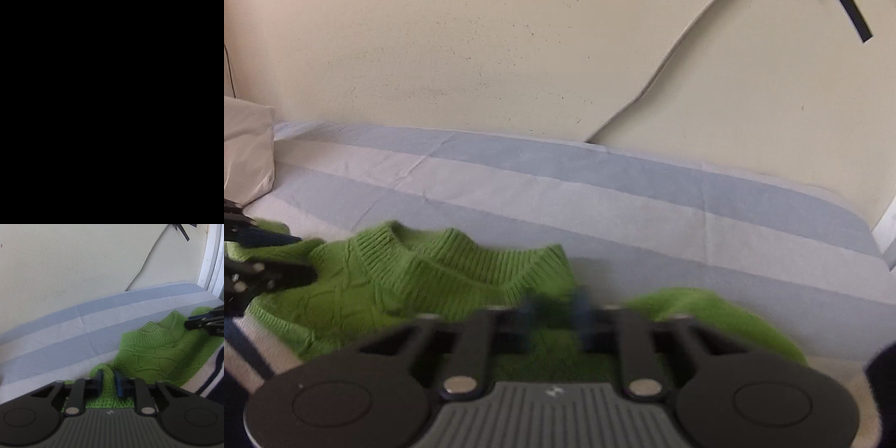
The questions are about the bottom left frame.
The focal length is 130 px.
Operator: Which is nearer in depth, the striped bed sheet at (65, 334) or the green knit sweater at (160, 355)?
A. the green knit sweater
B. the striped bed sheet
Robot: A.
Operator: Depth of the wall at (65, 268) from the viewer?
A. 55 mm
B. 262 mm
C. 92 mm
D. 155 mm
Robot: B.
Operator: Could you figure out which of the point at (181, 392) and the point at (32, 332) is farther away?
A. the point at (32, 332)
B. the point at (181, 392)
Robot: A.
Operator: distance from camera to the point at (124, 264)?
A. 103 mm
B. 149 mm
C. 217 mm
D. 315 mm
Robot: D.
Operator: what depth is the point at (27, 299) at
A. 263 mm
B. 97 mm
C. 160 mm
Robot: A.
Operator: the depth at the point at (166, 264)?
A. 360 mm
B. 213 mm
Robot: A.
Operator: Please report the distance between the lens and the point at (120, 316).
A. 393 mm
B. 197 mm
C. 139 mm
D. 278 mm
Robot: D.
